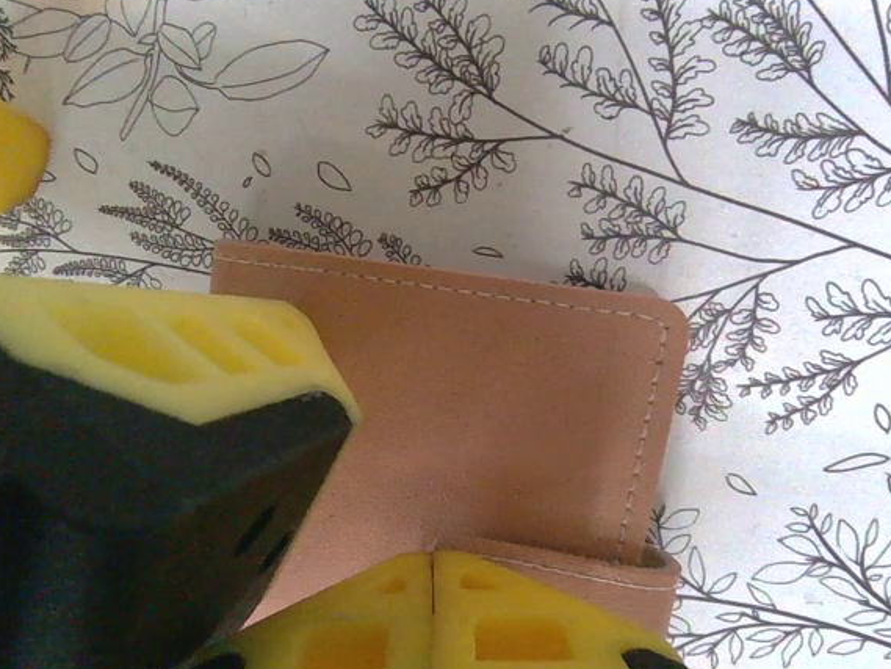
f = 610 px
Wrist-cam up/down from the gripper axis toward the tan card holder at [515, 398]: up
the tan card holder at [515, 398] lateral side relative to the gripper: right
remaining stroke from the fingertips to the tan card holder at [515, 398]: 1.4 cm
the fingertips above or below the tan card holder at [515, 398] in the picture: below
